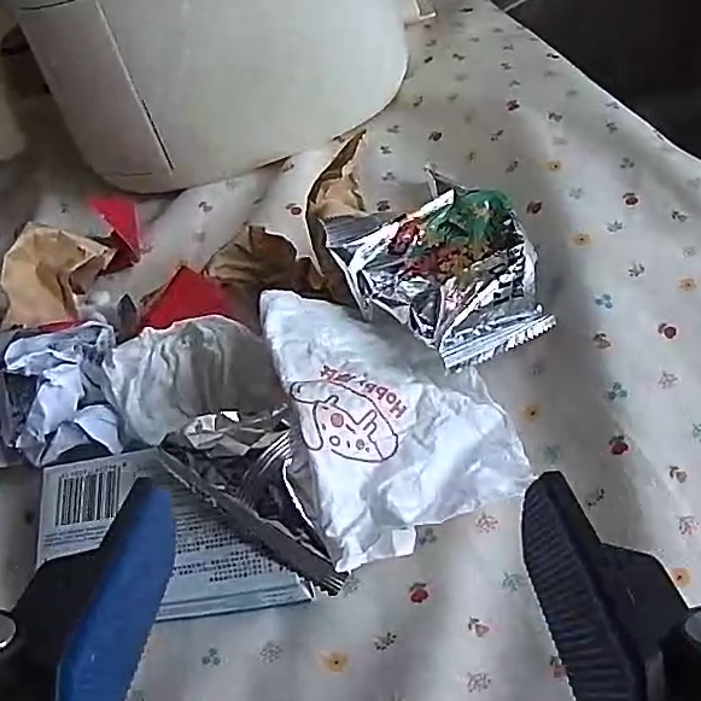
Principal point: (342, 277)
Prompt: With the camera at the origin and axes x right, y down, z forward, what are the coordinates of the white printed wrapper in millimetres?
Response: (17, 47, 248)

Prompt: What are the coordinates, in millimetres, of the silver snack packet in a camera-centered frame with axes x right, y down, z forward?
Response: (38, -11, 285)

